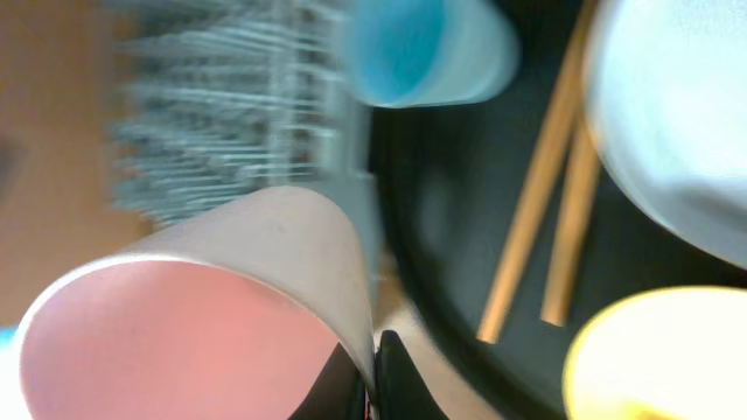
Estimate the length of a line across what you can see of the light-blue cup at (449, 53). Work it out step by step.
Real span ≈ 11.1 cm
Edges: (341, 53), (519, 53)
Apparent span = 519 - 341 = 178 px
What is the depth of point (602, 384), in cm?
19.2
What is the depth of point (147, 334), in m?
0.114
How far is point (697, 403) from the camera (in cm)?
19.1
